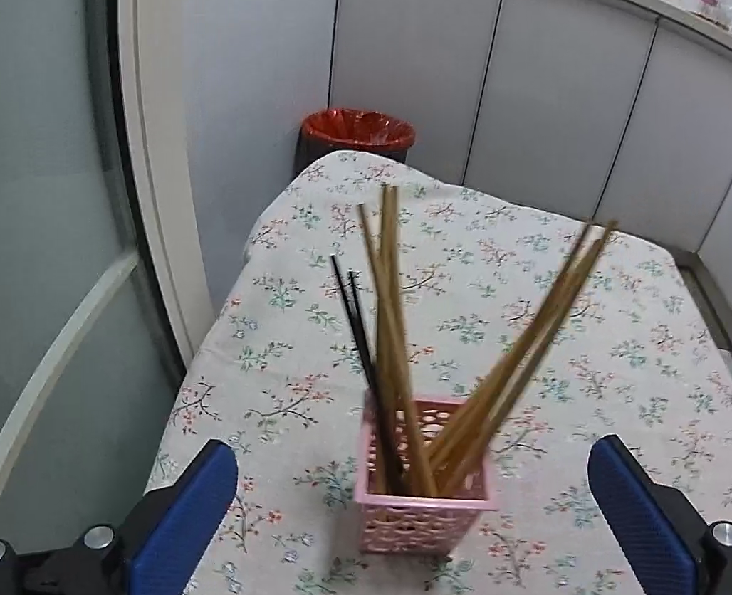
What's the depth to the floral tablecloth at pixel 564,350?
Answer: ~0.436 m
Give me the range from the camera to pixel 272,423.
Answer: ~0.352 m
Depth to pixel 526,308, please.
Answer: ~0.481 m
